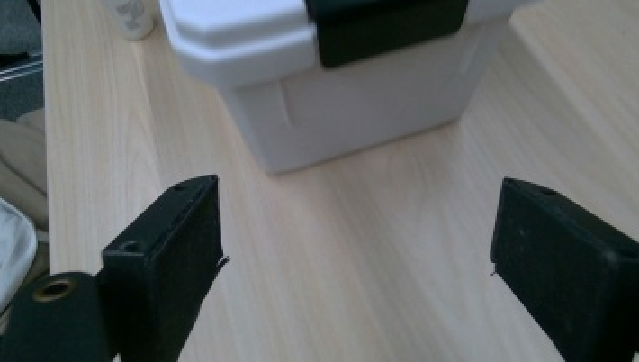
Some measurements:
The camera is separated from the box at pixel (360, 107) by 22.7 centimeters.
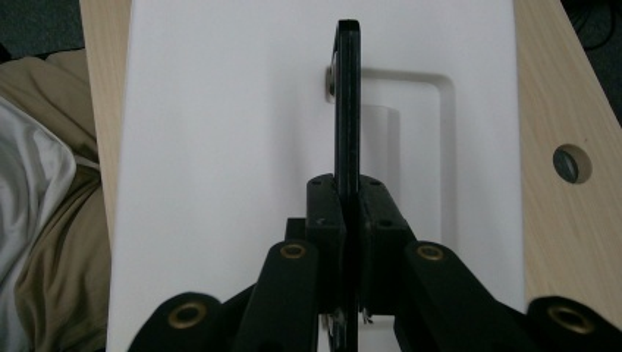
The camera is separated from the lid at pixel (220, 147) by 17.1 centimeters.
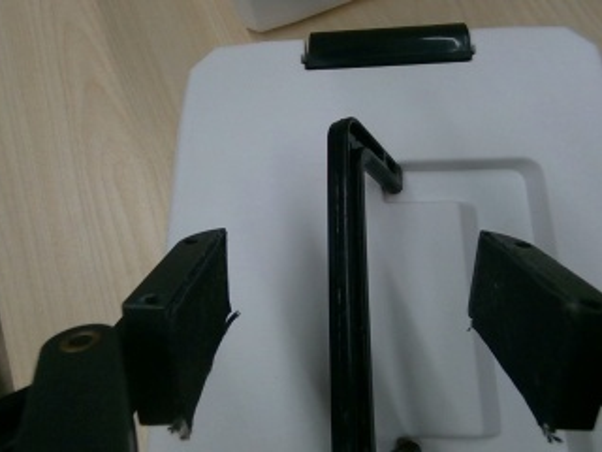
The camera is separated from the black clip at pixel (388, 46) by 16.9 centimeters.
